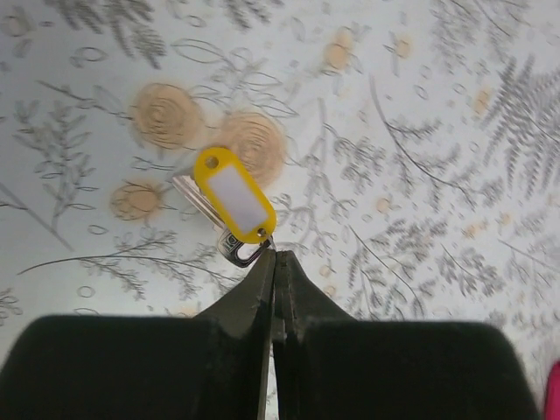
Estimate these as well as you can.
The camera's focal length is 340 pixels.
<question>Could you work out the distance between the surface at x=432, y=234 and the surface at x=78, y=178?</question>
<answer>Close to 21.9 centimeters.</answer>
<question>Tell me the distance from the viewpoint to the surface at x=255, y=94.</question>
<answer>Roughly 15.7 centimeters.</answer>
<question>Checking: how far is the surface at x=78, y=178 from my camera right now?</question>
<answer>The depth is 13.7 centimeters.</answer>
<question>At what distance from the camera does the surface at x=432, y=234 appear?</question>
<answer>Roughly 24.2 centimeters from the viewpoint.</answer>
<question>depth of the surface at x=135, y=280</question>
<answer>The camera is 16.1 centimeters from the surface at x=135, y=280.</answer>
